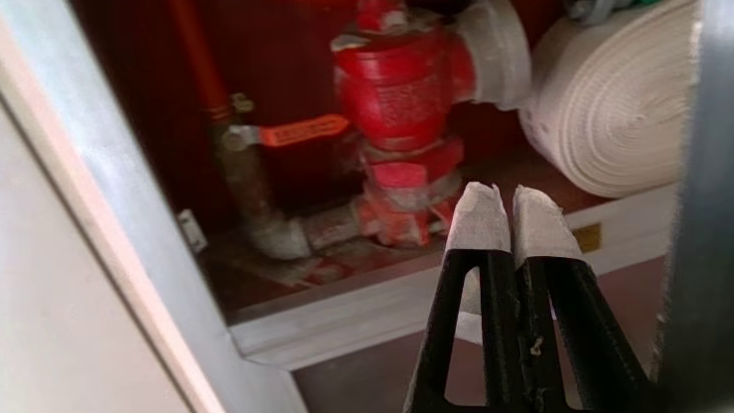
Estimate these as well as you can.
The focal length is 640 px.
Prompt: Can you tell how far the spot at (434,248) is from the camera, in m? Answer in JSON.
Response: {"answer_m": 0.613}

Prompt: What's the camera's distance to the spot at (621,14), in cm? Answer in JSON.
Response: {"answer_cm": 56.0}

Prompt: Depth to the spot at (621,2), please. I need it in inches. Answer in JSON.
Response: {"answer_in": 21.5}

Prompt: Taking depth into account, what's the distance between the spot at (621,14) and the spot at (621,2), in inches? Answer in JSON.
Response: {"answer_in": 0.6}

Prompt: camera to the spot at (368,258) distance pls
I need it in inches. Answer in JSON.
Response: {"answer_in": 25.0}

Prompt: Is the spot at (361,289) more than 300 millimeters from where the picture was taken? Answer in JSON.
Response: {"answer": true}

